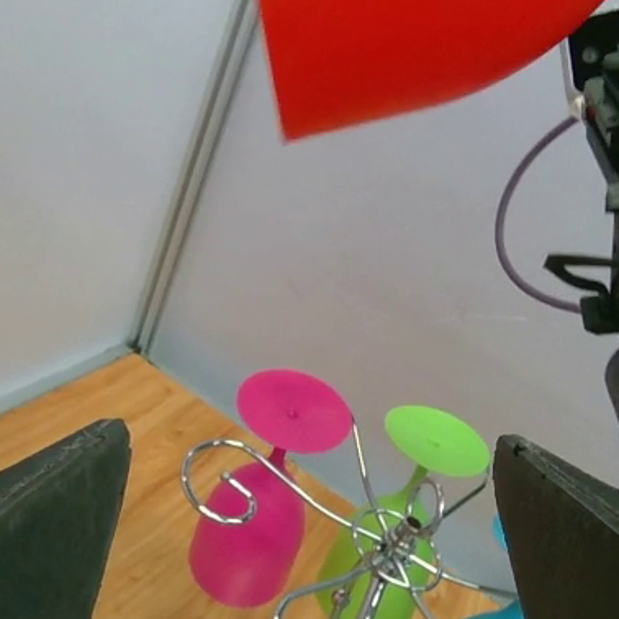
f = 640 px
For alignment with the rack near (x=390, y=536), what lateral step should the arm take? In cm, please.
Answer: 4.4 cm right.
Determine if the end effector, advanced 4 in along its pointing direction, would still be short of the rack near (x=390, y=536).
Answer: No
